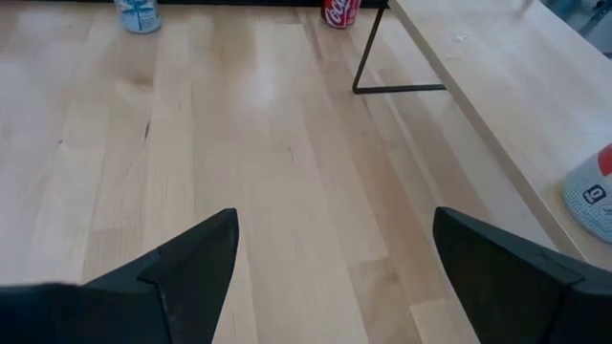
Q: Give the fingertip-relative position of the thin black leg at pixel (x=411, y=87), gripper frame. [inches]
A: 6.1 in to the right, 0.3 in up and 15.6 in forward, gripper frame.
